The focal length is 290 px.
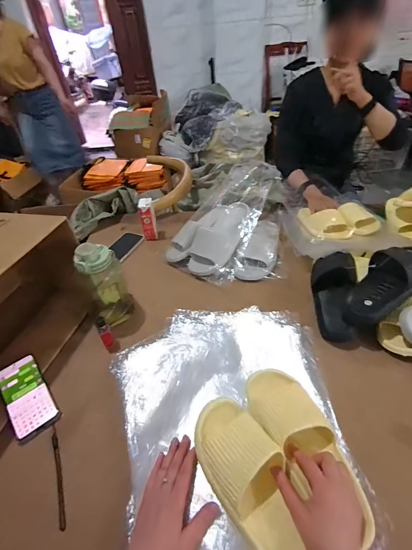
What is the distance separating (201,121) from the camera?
8.392 ft

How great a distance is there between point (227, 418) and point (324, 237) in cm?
58.9

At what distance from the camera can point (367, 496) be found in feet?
1.519

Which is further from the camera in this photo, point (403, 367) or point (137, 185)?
point (137, 185)

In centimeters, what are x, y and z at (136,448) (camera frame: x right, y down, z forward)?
(-11.7, 29.2, 51.6)

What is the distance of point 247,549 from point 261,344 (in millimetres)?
314

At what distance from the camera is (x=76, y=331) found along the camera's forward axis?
72.9 centimetres

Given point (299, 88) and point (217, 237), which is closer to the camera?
point (217, 237)

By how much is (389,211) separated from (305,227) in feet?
1.009

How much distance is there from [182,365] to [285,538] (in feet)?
0.984

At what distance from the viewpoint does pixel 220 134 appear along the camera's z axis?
2577 mm

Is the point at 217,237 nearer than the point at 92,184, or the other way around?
the point at 217,237

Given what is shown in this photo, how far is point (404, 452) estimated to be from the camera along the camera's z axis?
58.1 cm

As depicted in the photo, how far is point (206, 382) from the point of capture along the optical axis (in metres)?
0.583

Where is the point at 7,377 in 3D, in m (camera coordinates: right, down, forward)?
(-0.408, 0.209, 0.621)

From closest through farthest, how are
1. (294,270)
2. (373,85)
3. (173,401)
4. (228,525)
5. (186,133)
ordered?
(228,525), (173,401), (294,270), (373,85), (186,133)

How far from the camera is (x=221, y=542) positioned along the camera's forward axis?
0.429 m

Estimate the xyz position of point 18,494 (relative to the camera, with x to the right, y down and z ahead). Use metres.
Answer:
(-0.338, 0.393, 0.556)

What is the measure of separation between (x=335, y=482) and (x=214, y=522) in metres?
0.180

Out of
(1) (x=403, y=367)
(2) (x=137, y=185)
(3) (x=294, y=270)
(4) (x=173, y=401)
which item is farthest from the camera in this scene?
(2) (x=137, y=185)

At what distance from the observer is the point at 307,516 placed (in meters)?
0.414

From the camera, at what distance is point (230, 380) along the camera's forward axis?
58.5cm

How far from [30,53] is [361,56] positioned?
211.0 cm
